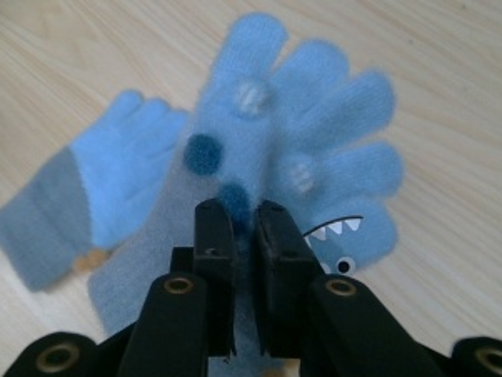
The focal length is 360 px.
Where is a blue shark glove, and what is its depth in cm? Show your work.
Location: (82, 204)
Edges: (15, 266), (182, 112)
Size in pixels = sqrt((182 - 15)**2 + (266 - 112)**2) = 227 px
Actual size ~ 13.3 cm
Distance = focal length * actual size / size in pixels = 360 * 13.3 / 227 = 21.1 cm
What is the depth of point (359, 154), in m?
0.101
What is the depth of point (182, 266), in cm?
7.9
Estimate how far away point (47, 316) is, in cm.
20.8
